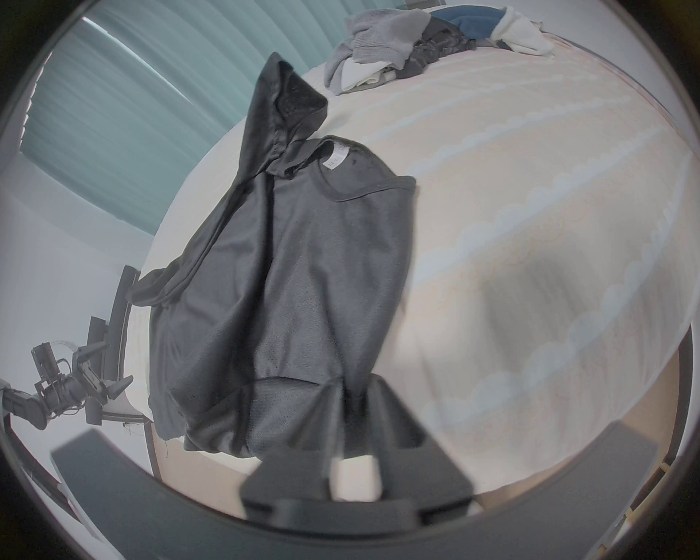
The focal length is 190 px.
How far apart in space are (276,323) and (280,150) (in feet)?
0.679

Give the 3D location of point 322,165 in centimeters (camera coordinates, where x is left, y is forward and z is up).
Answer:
(2.9, 18.1, 12.2)

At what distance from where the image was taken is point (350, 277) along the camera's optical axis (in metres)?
0.118

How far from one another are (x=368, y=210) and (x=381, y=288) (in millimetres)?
59

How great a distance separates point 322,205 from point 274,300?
0.087m

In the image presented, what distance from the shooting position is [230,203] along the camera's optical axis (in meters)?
0.228

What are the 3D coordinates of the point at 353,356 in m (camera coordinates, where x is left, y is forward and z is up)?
(-0.002, 0.096, -0.040)

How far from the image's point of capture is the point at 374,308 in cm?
10.4

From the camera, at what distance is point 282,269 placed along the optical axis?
146 mm

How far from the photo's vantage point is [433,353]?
0.088 meters

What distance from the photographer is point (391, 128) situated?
0.160 meters

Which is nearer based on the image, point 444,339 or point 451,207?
point 444,339

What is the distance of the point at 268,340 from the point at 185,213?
61.5 centimetres

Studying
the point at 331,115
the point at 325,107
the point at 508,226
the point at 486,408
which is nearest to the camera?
the point at 486,408

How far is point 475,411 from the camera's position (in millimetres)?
69

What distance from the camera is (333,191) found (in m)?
0.154

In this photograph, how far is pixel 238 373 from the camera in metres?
0.125

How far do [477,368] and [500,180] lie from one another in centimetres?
12.0

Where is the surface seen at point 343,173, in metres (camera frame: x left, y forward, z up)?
(0.005, 0.163, 0.101)

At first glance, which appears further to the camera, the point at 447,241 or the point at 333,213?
the point at 333,213

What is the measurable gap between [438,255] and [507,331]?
0.182ft

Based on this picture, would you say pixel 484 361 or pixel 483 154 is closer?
pixel 484 361

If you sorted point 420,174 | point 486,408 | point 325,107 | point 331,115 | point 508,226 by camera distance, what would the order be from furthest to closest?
point 331,115, point 325,107, point 420,174, point 508,226, point 486,408
